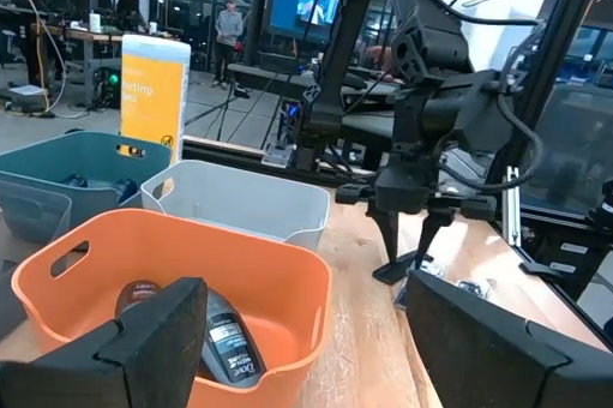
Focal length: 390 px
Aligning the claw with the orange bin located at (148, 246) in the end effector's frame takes 12 cm left and 9 cm down.
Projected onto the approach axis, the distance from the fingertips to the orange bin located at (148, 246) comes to 23 cm.
